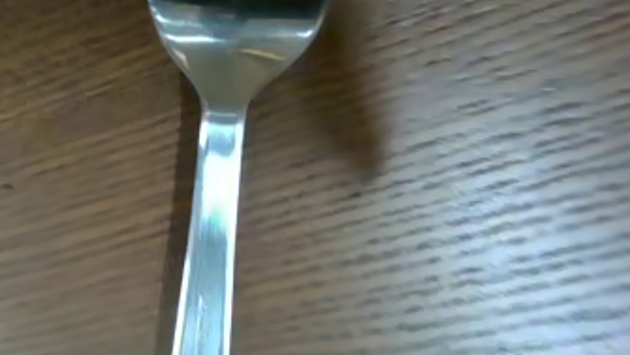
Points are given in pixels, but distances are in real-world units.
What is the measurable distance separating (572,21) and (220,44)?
0.059 metres

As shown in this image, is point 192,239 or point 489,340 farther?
point 489,340

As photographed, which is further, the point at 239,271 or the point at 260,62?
the point at 239,271

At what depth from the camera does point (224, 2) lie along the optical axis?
0.280 feet

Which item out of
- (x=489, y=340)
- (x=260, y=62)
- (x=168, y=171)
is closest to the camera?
(x=260, y=62)

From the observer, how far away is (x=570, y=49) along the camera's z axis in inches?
4.35

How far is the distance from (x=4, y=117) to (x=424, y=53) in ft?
0.247

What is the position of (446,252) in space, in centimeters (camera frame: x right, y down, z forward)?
(2.6, 1.5, 13.0)

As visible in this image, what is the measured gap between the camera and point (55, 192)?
113 mm

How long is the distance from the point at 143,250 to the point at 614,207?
92 mm

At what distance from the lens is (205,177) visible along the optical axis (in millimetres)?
106

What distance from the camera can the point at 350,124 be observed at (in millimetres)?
113

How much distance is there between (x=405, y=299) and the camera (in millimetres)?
135

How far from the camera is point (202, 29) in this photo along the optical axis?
87mm

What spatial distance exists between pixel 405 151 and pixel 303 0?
4.0 cm

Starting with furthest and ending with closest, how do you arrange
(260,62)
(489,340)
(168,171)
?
(489,340) > (168,171) > (260,62)

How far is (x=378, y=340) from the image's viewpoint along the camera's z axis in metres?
0.141

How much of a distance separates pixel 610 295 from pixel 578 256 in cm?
1.4

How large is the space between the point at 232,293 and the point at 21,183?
0.152 ft

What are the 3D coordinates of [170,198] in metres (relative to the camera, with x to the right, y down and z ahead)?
(-0.028, 0.004, 0.116)

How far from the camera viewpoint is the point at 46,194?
113 mm

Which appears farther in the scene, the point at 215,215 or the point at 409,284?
the point at 409,284

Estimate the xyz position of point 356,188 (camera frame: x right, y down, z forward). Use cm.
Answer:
(0.7, 0.2, 12.0)
